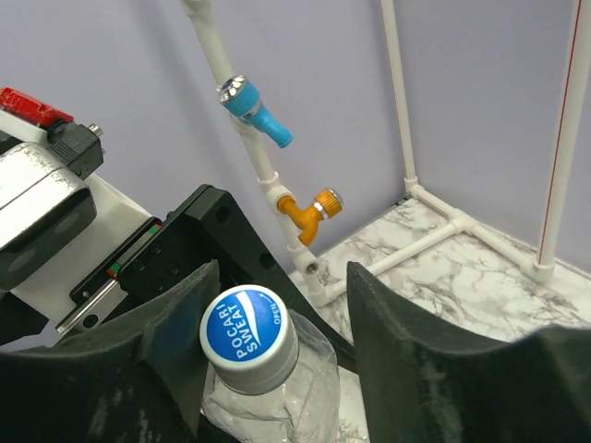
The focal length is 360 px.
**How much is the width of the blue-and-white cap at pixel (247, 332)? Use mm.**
27 mm

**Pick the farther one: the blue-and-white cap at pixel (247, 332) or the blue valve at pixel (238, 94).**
The blue valve

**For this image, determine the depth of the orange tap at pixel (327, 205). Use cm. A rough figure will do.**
49 cm

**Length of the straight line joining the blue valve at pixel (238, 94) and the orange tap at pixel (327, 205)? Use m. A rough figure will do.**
0.19 m

